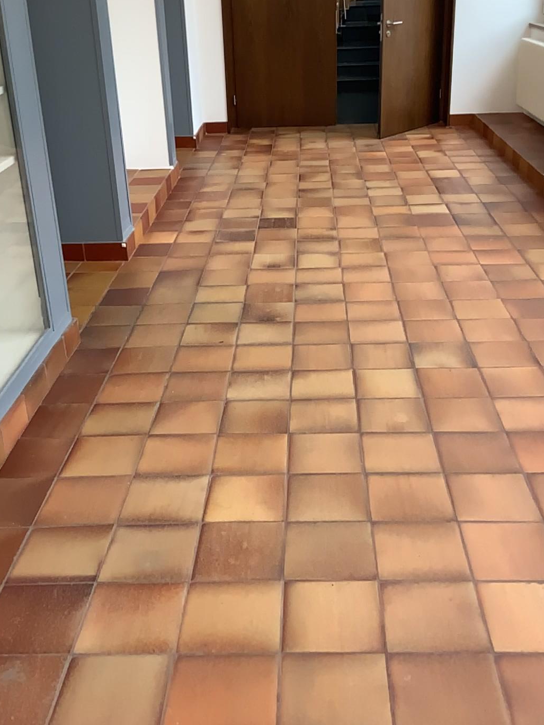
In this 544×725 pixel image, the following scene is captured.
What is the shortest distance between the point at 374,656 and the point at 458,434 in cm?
109

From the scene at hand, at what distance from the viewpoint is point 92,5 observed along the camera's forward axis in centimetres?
433

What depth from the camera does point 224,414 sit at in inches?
122

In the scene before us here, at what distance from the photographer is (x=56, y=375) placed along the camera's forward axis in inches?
135

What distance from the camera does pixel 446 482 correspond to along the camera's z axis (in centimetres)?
265

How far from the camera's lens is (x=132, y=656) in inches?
80.2

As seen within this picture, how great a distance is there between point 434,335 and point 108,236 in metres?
2.03

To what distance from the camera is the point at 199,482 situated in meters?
2.70

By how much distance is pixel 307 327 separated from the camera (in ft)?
12.5

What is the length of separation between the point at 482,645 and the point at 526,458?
0.88 metres

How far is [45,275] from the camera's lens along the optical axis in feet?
11.5

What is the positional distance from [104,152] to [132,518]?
2635 mm

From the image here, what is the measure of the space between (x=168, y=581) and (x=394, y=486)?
2.55 feet

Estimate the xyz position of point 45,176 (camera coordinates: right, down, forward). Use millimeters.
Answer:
(-911, -747, 3362)

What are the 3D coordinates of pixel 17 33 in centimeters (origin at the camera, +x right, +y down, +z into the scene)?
(-94, -122, 307)

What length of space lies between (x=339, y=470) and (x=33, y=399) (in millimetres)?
1246

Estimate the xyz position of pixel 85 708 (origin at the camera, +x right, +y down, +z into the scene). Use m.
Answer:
(-0.41, 0.76, 1.90)

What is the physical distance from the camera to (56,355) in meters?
3.53
